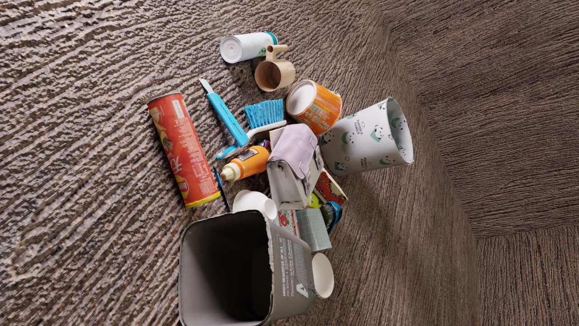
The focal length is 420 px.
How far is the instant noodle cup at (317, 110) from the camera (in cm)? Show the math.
Edge pixels: (292, 89), (336, 121)
Physical size across the line of sight ≈ 16.6 cm
Size in pixels = √((336 − 292)² + (121 − 89)²) = 54 px
Depth = focal length × physical size ÷ size in pixels = 420 × 16.6 ÷ 54 = 129.1 cm
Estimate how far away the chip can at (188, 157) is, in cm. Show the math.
Edge pixels: (163, 94), (204, 202)
Physical size across the line of sight ≈ 22.2 cm
Size in pixels = √((204 − 163)² + (202 − 94)²) = 116 px
Depth = focal length × physical size ÷ size in pixels = 420 × 22.2 ÷ 116 = 80.4 cm
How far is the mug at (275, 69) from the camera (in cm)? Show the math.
Edge pixels: (273, 45), (273, 91)
Physical size across the line of sight ≈ 12.9 cm
Size in pixels = 91 − 45 = 46 px
Depth = focal length × physical size ÷ size in pixels = 420 × 12.9 ÷ 46 = 117.8 cm
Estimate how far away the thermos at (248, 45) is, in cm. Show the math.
Edge pixels: (219, 50), (277, 43)
Physical size across the line of sight ≈ 15.7 cm
Size in pixels = √((277 − 219)² + (50 − 43)²) = 58 px
Depth = focal length × physical size ÷ size in pixels = 420 × 15.7 ÷ 58 = 113.7 cm
